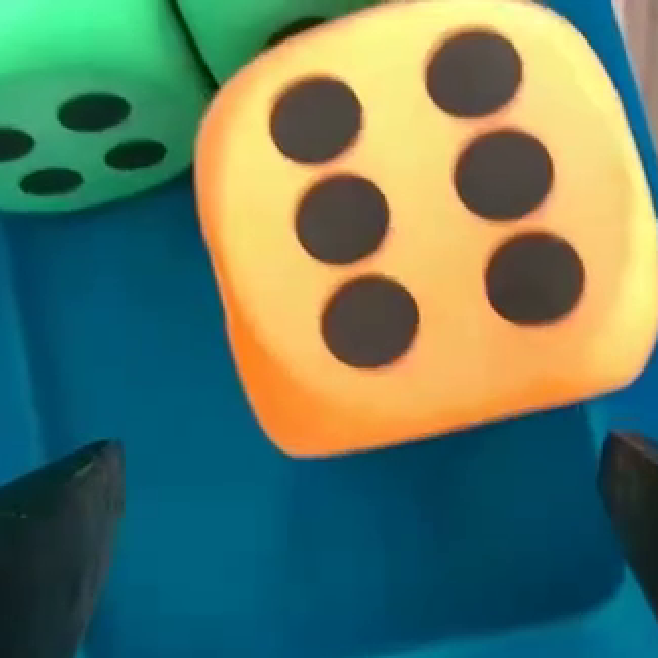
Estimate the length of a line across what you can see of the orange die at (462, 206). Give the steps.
True size ≈ 7.7 cm
Edges: (212, 266), (640, 165)
Size in the image = √((640 − 212)² + (266 − 165)²) = 440 px
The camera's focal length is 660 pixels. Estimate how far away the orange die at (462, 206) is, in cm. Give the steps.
Distance = focal length × true size ÷ size in the image = 660 × 7.7 ÷ 440 = 11.6 cm
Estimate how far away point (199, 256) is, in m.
0.21
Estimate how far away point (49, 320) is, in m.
0.21
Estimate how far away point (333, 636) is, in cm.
19.3
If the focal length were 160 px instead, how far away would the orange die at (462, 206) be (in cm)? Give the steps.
Distance = focal length × true size ÷ size in the image = 160 × 7.7 ÷ 440 = 2.8 cm
